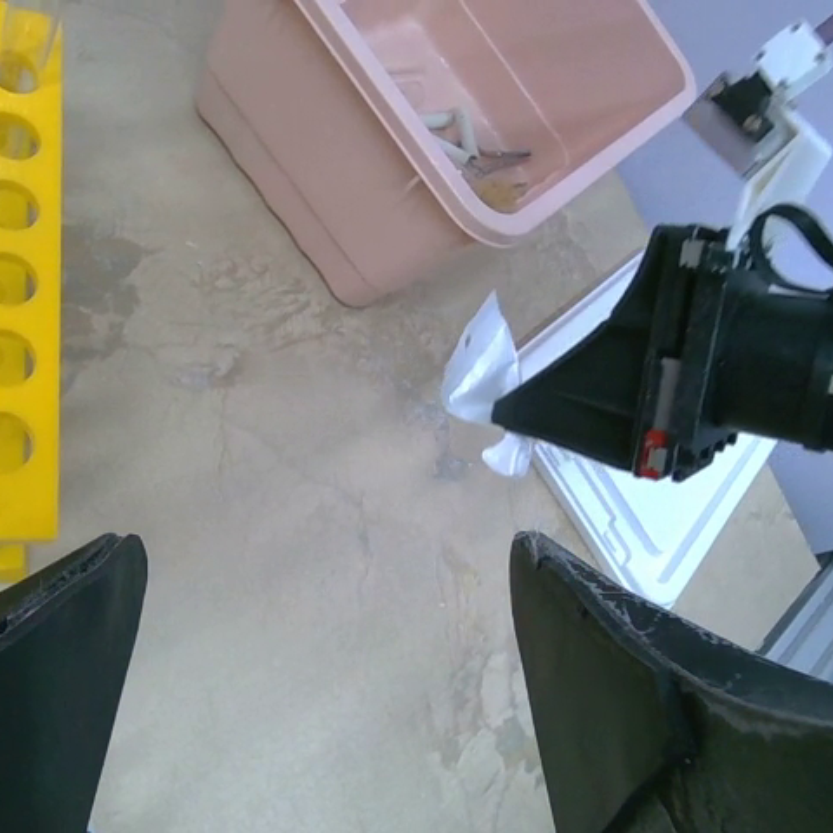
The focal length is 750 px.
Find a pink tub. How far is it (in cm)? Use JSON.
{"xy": [328, 73], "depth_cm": 35.4}
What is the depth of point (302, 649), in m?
0.392
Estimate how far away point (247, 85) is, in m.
0.405
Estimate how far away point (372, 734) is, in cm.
39.9
